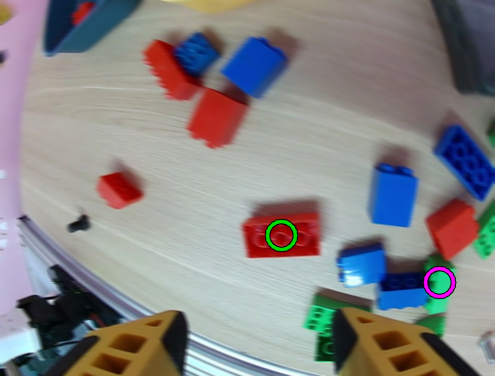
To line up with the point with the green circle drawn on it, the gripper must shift right.
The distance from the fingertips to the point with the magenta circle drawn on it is 18 centimetres.
